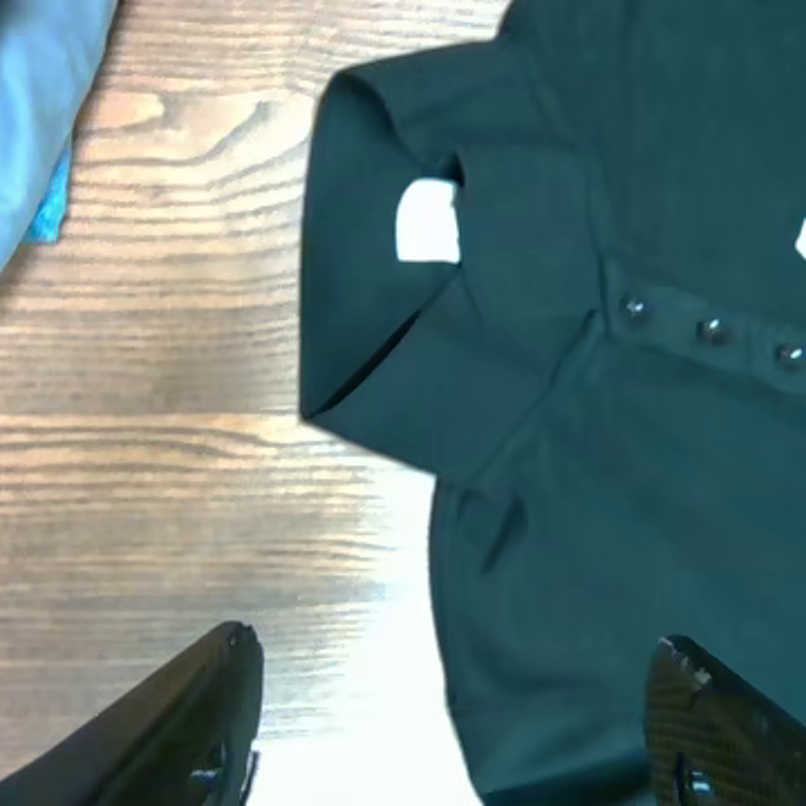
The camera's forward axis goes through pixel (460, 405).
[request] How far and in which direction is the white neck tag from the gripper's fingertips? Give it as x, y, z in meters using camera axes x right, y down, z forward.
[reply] (-0.011, -0.101, 0.189)
